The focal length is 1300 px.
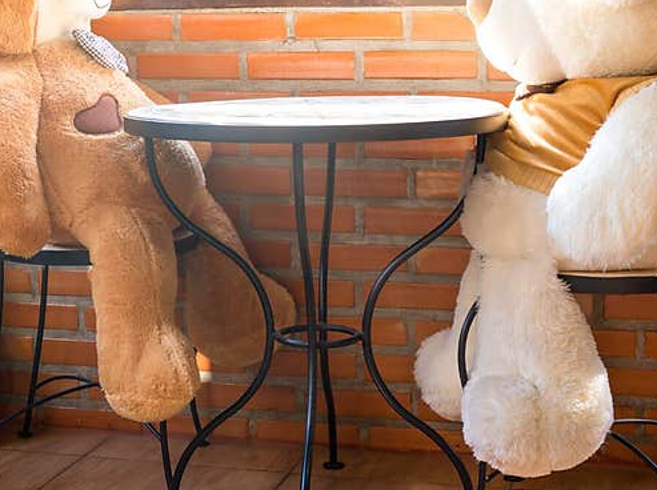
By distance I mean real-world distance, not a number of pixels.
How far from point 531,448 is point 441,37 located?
35.0 inches

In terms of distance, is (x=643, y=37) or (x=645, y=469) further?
(x=645, y=469)

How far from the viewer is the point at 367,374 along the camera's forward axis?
2.68m

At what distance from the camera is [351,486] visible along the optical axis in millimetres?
2488

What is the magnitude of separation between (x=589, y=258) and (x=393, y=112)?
401 millimetres

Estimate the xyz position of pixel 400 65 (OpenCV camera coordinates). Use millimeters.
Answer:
(142, -353, 2566)

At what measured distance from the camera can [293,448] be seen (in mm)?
2714

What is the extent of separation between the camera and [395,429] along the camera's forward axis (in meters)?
2.68

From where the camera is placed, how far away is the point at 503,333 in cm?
211

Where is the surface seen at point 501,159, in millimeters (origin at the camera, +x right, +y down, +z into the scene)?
(291, -144, 2187)

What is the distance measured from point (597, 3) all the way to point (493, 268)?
1.51ft

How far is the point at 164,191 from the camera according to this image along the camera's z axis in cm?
222

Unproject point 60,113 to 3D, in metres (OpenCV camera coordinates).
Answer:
(-0.48, -0.23, 2.32)

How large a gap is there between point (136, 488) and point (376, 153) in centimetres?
81

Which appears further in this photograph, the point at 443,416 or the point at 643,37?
the point at 443,416

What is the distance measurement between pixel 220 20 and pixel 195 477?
36.3 inches

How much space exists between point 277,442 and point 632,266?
3.23ft

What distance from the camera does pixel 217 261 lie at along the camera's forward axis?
2.51 m

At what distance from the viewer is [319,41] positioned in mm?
2602

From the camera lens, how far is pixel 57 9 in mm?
2381
